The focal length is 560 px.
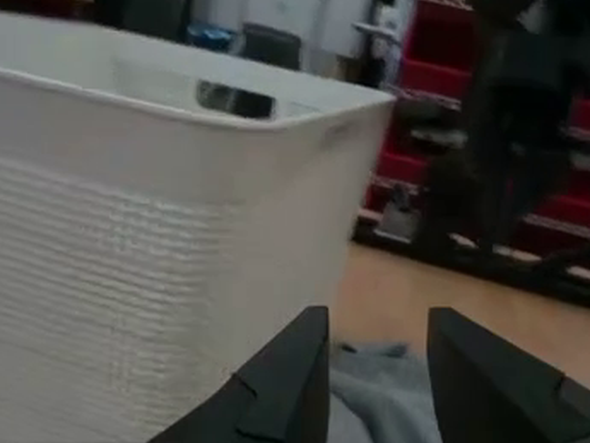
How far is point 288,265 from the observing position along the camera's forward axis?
0.834 ft

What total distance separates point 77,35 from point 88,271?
1.324 feet

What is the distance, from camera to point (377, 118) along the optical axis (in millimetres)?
321

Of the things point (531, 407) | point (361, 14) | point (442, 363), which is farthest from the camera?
point (361, 14)

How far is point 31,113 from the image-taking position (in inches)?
6.55

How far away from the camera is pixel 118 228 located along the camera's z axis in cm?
17.2

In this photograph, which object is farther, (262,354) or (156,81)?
(156,81)

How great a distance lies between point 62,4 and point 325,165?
4.171m

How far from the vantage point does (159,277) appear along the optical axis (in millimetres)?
175

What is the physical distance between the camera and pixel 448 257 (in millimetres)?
750

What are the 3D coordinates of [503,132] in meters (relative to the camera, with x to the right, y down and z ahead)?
(0.142, -0.060, 0.369)

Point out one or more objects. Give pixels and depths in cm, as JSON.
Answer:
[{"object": "bin wall", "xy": [40, 233], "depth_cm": 18.0}]

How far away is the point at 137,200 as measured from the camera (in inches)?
6.59

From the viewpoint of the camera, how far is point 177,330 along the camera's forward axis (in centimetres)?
18.1

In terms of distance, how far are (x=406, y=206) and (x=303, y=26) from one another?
3.993 metres

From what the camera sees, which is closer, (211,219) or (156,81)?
(211,219)

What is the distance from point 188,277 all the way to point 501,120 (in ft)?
0.898

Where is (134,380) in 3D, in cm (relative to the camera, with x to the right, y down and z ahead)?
(-5.4, 5.4, 19.0)
